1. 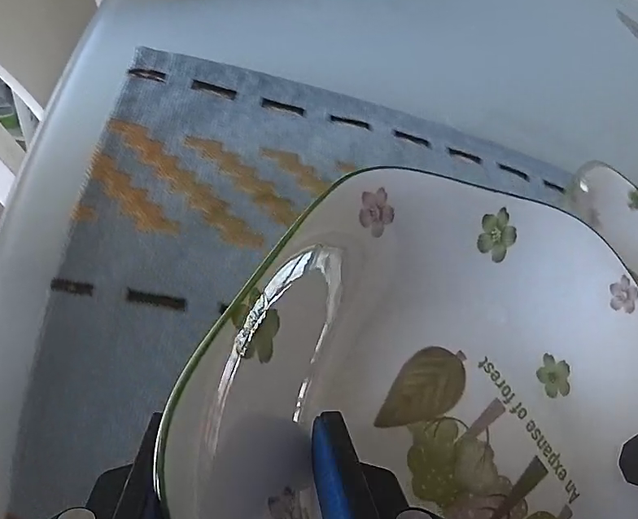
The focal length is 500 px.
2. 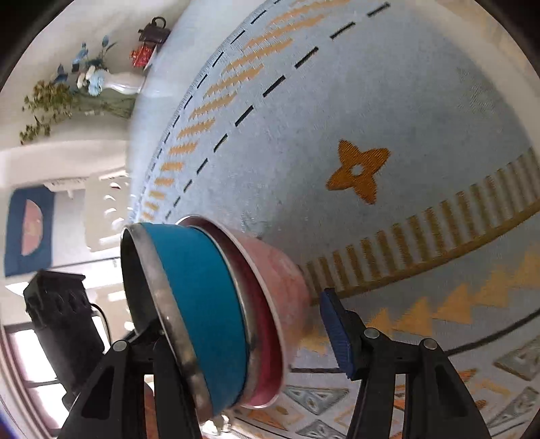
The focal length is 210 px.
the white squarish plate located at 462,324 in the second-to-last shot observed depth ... 0.158 meters
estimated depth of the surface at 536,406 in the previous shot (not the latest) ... 0.159 meters
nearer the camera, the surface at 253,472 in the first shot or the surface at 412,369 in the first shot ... The surface at 253,472 in the first shot
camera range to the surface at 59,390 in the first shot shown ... 0.170 meters
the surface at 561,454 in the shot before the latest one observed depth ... 0.156 meters
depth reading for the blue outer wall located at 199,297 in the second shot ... 0.074 meters
